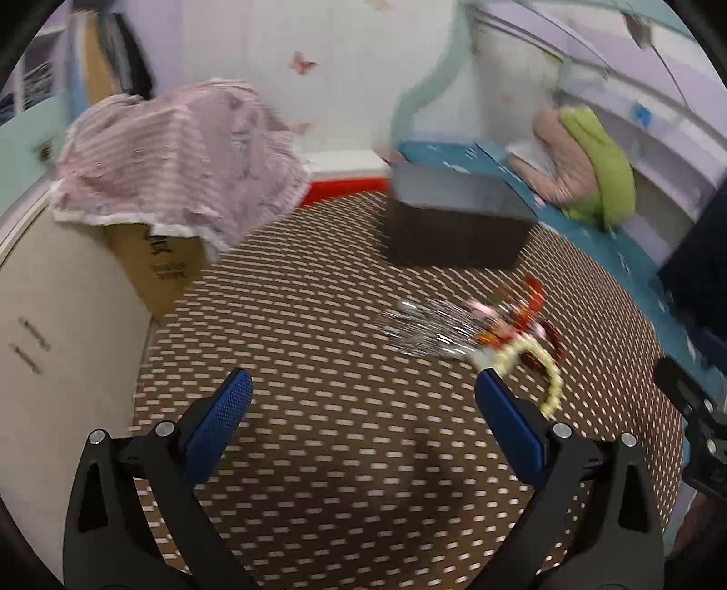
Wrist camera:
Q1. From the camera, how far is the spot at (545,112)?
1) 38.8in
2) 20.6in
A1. 1

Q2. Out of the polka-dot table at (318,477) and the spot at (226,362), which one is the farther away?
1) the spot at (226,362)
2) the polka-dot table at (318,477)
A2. 1

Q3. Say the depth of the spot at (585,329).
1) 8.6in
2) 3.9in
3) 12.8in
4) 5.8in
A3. 1

